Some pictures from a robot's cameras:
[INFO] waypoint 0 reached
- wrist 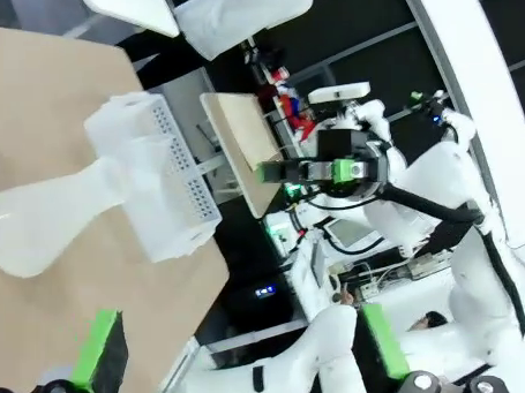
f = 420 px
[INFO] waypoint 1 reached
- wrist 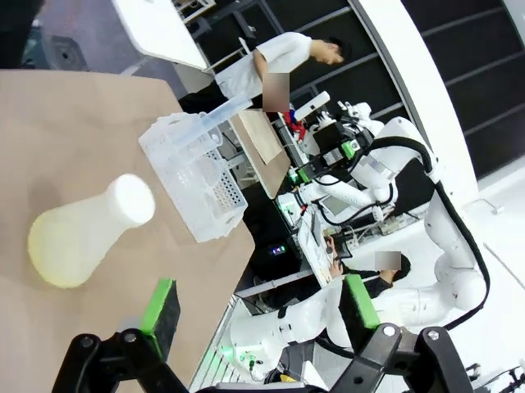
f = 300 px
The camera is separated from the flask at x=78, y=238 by 27 centimeters.
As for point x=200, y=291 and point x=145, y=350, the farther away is point x=200, y=291.
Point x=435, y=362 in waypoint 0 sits 68 centimeters from the camera.
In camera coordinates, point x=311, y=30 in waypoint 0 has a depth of 457 centimeters.
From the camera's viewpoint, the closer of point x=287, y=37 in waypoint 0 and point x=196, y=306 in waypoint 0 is point x=196, y=306 in waypoint 0.
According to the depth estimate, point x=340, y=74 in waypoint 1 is 429 centimeters from the camera.
